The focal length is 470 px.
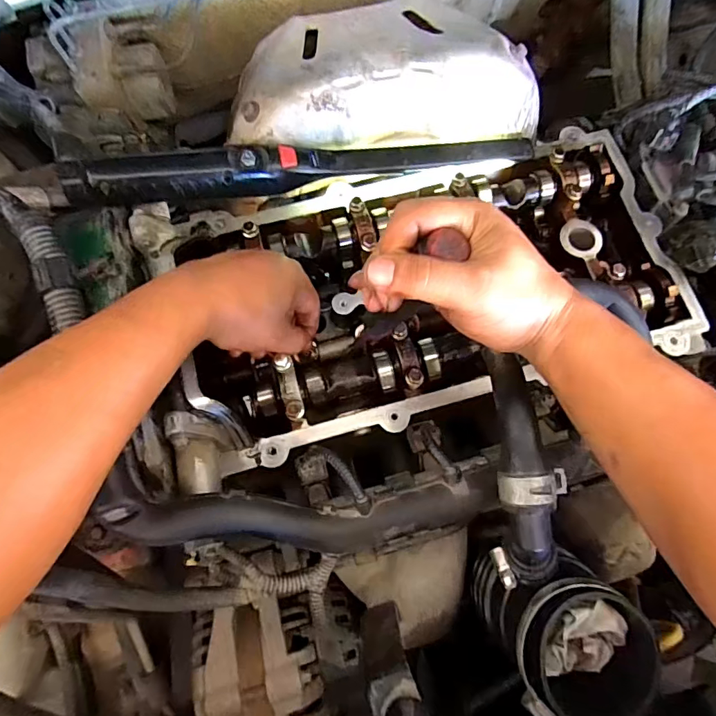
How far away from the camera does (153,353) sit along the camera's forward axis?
9.95 inches

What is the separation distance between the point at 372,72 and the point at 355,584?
0.41 meters

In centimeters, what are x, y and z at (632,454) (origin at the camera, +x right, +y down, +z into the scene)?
(13.7, 4.8, 23.9)

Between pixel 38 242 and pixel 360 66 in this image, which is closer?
pixel 38 242

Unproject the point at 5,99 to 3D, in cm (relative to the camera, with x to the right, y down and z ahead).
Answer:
(-28.3, -20.7, 37.3)

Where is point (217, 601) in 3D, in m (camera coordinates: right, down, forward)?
(-0.096, 0.167, 0.327)

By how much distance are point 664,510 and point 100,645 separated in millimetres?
528

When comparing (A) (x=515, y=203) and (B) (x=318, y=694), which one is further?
(A) (x=515, y=203)

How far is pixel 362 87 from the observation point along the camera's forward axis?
37.9cm

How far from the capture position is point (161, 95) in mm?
477

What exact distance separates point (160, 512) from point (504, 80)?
0.42m

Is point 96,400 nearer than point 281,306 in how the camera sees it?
Yes

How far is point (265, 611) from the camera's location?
37.1 centimetres

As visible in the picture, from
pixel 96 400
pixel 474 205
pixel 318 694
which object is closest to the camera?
pixel 96 400

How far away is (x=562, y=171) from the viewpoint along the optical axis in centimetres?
41.4

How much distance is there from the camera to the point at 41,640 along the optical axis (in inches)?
17.30

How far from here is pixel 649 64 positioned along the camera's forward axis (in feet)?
1.69

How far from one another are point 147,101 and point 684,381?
52.0 centimetres

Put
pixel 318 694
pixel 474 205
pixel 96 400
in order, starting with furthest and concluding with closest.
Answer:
pixel 318 694, pixel 474 205, pixel 96 400

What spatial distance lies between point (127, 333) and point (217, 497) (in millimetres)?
110

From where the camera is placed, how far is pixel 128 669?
0.46m

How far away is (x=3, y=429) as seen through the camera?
18.8cm

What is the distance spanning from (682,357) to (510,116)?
0.25 metres
